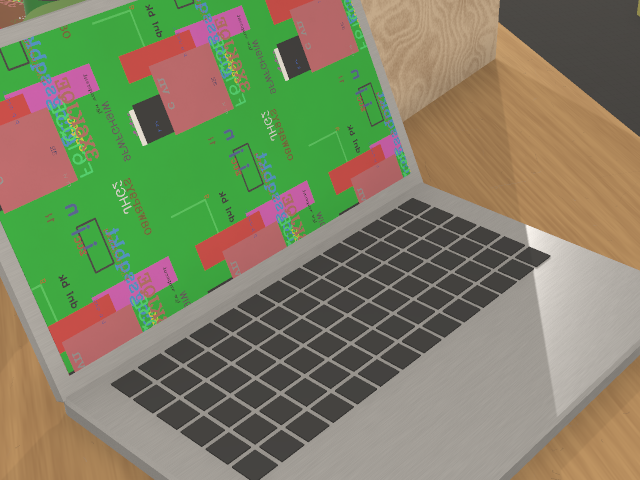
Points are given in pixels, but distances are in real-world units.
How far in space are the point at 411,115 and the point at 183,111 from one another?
0.961 ft

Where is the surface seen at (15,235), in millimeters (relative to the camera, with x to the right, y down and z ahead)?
(-159, -2, 563)

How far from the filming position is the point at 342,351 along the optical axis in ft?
1.983

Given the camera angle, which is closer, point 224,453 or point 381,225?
point 224,453

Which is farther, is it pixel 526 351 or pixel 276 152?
pixel 276 152

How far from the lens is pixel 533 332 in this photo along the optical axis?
0.617m

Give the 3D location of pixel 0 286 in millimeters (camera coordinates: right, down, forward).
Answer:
(-204, 30, 688)

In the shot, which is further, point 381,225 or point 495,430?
point 381,225

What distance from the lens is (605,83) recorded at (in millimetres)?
2424

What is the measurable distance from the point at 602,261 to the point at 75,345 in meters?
0.327

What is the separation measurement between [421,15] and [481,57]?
12.8cm

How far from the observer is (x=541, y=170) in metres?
0.802

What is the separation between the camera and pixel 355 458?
0.534 meters

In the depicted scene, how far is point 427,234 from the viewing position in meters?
0.708

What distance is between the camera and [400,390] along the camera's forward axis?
577 millimetres

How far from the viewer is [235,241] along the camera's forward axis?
656 mm

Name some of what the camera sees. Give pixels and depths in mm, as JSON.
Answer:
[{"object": "laptop", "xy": [277, 256], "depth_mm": 677}]

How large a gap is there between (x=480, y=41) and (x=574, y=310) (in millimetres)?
378
